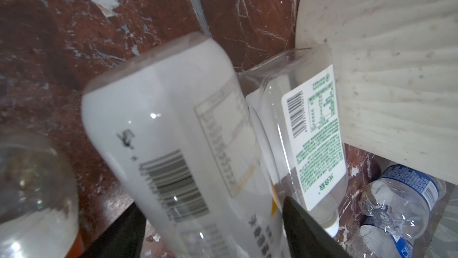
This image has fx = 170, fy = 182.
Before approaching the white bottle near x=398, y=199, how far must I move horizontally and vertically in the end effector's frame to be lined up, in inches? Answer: right: 9.5, down: 4.4
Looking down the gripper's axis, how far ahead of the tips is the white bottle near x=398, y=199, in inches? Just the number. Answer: 3.4
